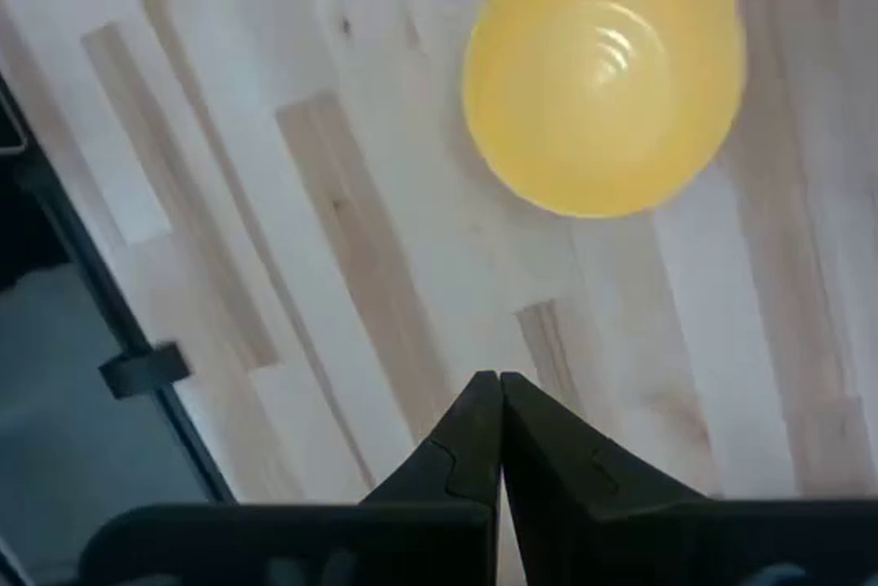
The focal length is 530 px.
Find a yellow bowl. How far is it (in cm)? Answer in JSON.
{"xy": [604, 99], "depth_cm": 27.0}
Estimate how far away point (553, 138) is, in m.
0.28
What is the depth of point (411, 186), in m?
0.30
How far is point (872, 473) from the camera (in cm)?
32.6
